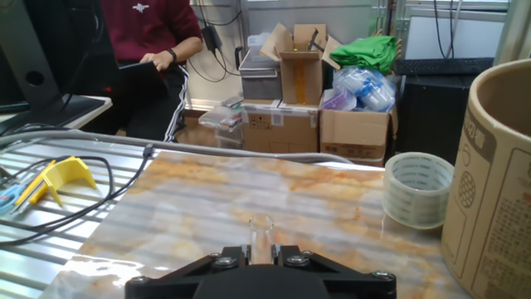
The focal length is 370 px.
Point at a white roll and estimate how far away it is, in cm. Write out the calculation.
Location: (419, 173)
Endpoints: (408, 225), (422, 153)
Apparent size = sqrt((422 - 408)^2 + (225 - 153)^2) = 73 px
Physical size: about 10.9 cm
Distance from the camera = focal length * physical size / apparent size = 370 * 10.9 / 73 = 55.2 cm
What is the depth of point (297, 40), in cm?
193.1
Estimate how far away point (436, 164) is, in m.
0.535
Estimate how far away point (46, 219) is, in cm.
57.6
